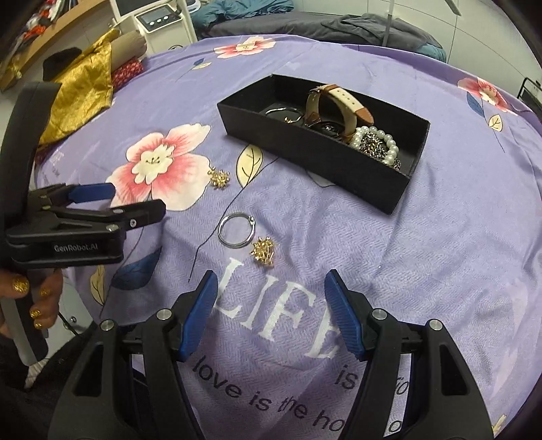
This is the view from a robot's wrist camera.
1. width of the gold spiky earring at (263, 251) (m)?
0.016 meters.
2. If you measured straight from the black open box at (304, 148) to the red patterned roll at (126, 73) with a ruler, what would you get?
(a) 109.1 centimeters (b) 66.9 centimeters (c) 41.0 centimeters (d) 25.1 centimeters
b
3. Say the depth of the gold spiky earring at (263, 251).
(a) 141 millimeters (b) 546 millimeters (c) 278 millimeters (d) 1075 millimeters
a
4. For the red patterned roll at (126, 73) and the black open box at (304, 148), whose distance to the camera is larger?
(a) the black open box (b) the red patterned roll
b
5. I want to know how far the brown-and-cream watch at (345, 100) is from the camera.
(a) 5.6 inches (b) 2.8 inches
a
